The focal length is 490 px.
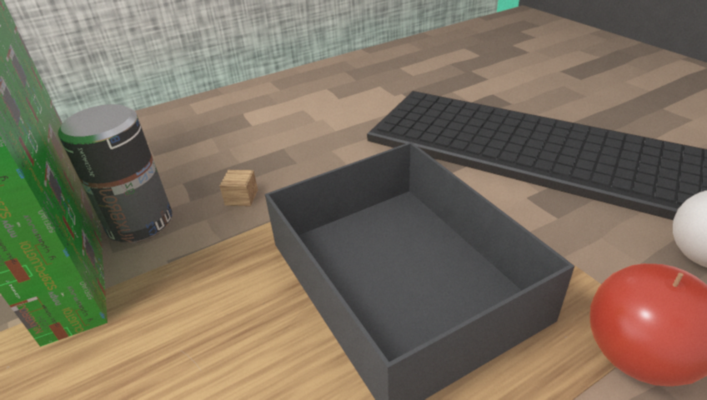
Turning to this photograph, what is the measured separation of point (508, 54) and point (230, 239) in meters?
0.568

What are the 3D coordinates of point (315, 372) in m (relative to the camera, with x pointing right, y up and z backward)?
(-0.028, -0.126, -0.357)

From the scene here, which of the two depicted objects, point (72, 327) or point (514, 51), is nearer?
point (72, 327)

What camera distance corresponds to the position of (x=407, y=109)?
25.03 inches

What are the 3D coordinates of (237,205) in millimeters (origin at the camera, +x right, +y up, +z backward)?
(-124, -6, -520)

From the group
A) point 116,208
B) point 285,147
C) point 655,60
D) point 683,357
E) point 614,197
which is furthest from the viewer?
point 655,60

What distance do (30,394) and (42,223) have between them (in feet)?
0.423

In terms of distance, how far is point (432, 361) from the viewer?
311 mm

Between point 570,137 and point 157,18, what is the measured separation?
61.7 cm

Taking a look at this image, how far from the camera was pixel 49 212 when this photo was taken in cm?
34.2

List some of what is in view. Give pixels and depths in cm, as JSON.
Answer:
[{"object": "bin", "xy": [414, 270], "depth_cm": 42.7}, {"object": "keyboard", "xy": [549, 152], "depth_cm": 53.9}, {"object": "can", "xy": [117, 172], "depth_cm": 43.2}, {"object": "cube", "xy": [238, 187], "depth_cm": 50.4}]

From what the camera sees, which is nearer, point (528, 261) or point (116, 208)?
point (528, 261)

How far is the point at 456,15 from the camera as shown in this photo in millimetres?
1039

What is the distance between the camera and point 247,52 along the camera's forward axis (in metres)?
0.848

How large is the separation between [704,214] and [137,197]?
48.5cm

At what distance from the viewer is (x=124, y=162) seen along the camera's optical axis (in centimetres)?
43.2

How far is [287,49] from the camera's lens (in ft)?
2.898

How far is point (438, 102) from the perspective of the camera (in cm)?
64.8
